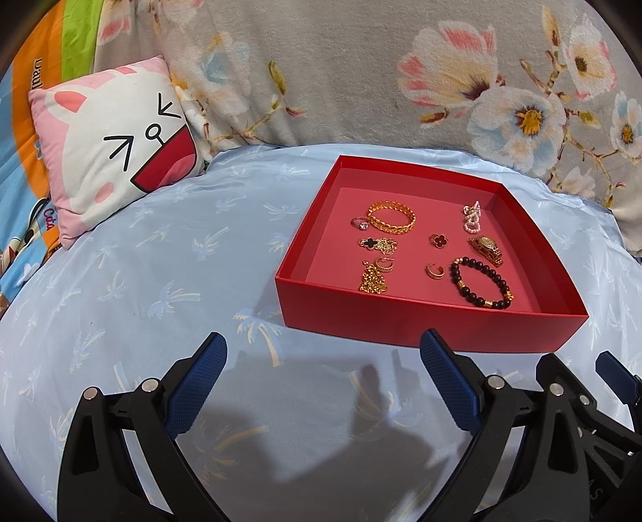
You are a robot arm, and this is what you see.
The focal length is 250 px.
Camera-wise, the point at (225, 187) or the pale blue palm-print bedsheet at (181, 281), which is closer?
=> the pale blue palm-print bedsheet at (181, 281)
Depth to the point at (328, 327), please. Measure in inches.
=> 6.2 in
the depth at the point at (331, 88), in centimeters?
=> 36.0 cm
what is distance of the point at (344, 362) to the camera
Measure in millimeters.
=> 147 mm
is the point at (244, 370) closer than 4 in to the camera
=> no
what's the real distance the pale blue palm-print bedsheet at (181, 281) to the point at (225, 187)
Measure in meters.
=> 0.192 m
